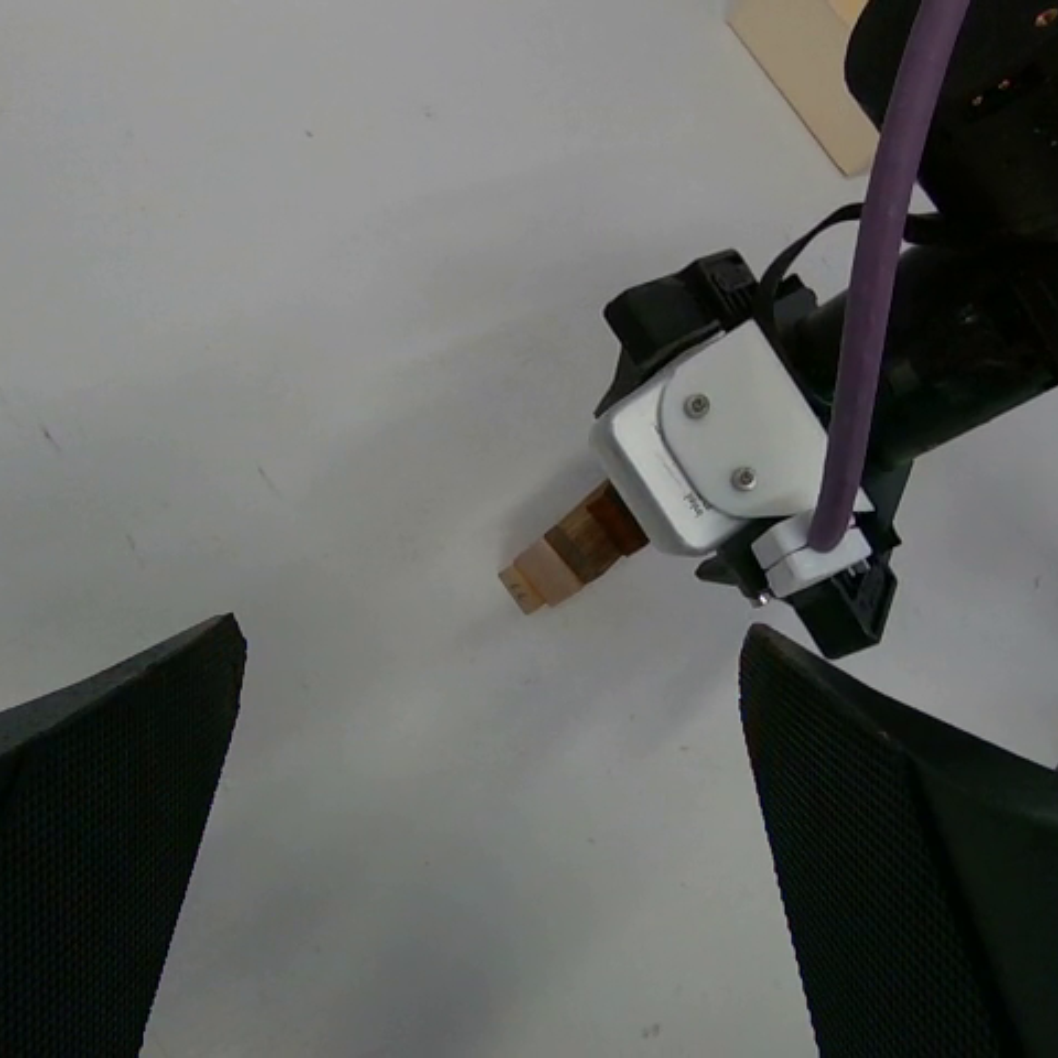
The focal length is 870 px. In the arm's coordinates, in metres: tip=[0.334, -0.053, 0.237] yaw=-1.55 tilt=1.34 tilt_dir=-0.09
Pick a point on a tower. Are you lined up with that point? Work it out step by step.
Tower: at (563, 556)
Going straight down, the gripper lands at: (263, 797)
Gap right in the image: about 0.109 m
Gap up in the image: about 0.107 m
Image right, in the arm's axes = (cos(yaw), sin(yaw)) = (cos(-1.55), sin(-1.55)) = (0.021, -1.000)
Image up, in the arm's axes = (-sin(yaw), cos(yaw)) = (1.000, 0.021)
Move = gap right * image right + gap up * image up = 0.109 * (0.021, -1.000) + 0.107 * (1.000, 0.021) = (0.109, -0.107) m
Target = tip + move = (0.334, -0.053) + (0.109, -0.107) = (0.443, -0.160) m
Length of the move = sqrt(0.109^2 + (-0.107)^2) = 0.153 m
Lined up (within 0.02 m)? 0.153 >= 0.02, so no
